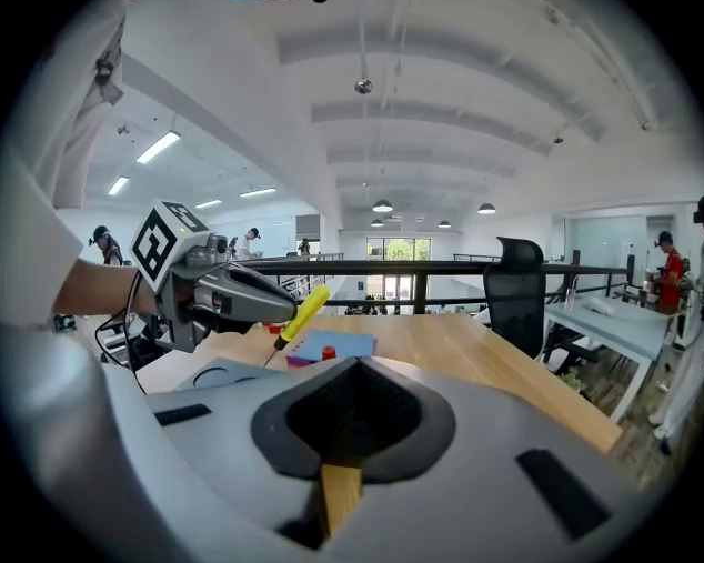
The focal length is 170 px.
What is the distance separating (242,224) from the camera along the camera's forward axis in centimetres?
530.4

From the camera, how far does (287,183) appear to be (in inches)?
96.59

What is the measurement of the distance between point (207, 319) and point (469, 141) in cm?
518.1

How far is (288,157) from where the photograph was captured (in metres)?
2.105

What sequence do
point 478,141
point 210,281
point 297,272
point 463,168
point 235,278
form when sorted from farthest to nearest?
point 463,168
point 478,141
point 297,272
point 235,278
point 210,281

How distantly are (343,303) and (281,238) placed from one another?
5204mm

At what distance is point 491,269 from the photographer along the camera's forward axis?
650 mm

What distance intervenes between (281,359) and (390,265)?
66.7 cm

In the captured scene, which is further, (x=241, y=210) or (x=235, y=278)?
(x=241, y=210)

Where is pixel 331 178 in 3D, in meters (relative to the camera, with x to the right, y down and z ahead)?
(-0.644, -3.147, 4.602)

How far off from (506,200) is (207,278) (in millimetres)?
6657

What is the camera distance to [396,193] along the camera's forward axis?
5.539 metres

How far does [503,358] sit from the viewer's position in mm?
393

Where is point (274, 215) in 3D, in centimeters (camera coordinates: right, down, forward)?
(-264.4, -221.9, 521.7)

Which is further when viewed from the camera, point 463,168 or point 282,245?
point 282,245

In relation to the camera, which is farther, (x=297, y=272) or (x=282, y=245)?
(x=282, y=245)

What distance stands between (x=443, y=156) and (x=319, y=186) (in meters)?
3.539

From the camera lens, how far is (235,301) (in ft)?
0.477

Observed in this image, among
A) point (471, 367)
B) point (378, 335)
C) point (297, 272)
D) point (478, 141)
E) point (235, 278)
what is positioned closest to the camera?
point (235, 278)

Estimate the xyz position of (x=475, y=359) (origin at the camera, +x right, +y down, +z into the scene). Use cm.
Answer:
(37.7, 24.2, 41.8)

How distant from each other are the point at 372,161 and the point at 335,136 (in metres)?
1.342

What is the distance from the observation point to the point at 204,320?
15.5 cm

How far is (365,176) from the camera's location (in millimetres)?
4829
